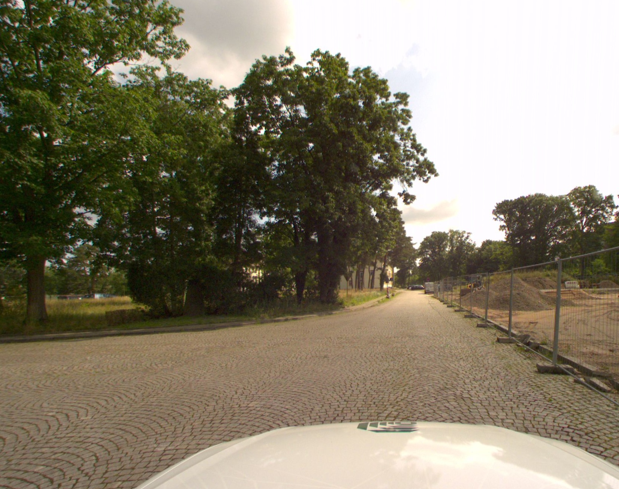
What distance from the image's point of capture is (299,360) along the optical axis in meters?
7.94

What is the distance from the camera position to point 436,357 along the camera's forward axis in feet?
23.7

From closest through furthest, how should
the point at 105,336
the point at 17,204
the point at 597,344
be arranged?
the point at 597,344
the point at 105,336
the point at 17,204

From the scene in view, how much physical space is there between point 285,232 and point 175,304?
9.05m

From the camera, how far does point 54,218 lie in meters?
17.7

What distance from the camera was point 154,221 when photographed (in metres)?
23.6

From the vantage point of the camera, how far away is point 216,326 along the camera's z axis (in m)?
18.7

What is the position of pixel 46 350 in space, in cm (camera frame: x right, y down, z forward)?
(-794, 333, 1286)

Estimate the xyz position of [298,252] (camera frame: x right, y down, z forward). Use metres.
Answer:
(-0.52, 0.57, 24.45)

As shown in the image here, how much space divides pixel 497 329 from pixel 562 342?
1.93m

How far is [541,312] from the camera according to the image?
19.0 m

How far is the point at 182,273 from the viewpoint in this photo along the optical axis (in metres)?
23.9

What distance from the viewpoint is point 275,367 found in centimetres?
737

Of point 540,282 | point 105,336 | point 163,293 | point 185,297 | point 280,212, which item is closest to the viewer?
point 105,336

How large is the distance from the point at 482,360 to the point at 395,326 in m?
6.67

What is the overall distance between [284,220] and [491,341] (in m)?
21.4

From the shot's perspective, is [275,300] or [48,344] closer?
[48,344]

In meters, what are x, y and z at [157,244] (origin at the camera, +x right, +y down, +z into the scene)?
(-8.33, 0.14, 22.92)

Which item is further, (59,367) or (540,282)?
(540,282)

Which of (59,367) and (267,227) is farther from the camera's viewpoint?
(267,227)

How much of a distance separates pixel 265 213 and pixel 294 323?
10.6 meters

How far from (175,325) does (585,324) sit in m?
18.6

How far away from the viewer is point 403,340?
9795 mm
